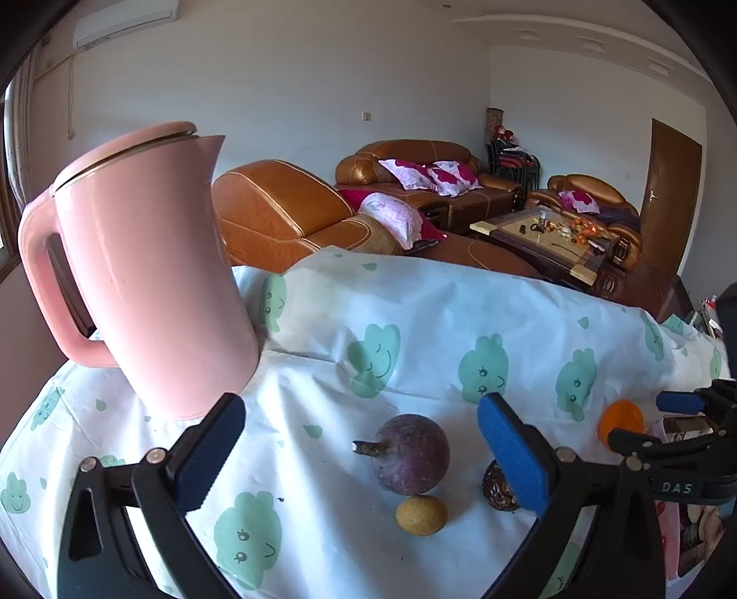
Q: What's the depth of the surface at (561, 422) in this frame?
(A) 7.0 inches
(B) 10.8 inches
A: A
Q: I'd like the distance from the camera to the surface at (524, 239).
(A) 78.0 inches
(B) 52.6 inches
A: B
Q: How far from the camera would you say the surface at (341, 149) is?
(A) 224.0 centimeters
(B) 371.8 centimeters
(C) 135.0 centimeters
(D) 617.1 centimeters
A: A
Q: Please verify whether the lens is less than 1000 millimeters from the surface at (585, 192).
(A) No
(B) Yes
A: A
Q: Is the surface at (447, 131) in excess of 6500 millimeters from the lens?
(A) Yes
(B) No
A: B
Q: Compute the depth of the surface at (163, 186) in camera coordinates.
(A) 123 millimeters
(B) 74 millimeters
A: A
